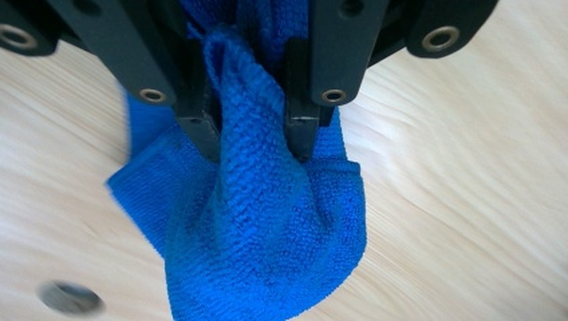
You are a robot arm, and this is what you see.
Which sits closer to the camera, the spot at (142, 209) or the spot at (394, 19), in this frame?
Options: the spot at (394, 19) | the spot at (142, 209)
the spot at (394, 19)
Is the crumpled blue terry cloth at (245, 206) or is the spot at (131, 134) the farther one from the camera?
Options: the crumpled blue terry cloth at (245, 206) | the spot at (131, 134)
the spot at (131, 134)
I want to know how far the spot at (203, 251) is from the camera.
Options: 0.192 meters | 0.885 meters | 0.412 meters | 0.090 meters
0.090 meters
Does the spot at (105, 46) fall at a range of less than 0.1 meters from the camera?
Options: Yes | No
Yes
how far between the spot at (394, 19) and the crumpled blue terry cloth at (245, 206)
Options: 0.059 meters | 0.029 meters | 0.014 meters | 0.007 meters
0.059 meters
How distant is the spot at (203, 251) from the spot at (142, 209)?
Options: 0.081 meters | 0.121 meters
0.081 meters
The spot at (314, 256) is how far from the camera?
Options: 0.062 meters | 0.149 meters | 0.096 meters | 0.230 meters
0.096 meters
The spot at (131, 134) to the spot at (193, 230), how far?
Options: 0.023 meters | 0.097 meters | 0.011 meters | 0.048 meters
0.097 meters
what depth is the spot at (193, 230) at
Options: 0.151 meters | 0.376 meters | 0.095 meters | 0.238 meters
0.095 meters
